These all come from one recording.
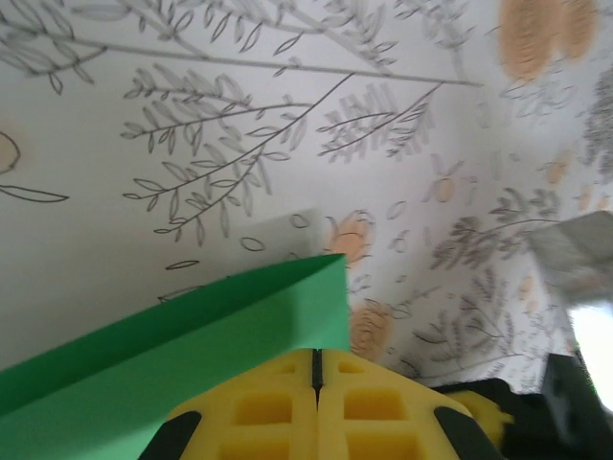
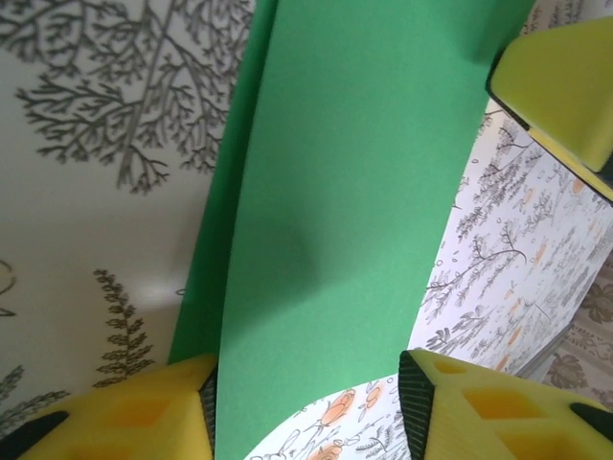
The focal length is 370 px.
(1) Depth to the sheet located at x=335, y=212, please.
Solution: 10.1 cm
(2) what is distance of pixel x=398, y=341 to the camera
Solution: 16.3 cm
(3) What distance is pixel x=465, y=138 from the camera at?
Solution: 12.9 cm
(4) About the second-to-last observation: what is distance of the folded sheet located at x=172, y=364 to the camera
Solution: 9.1 cm
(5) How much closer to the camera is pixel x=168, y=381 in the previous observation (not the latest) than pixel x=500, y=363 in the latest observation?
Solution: 26.2 cm
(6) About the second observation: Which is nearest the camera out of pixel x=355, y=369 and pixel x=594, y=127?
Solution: pixel x=594, y=127
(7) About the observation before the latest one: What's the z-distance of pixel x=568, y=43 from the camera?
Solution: 16.8 cm
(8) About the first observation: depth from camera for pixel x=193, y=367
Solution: 9.5 cm
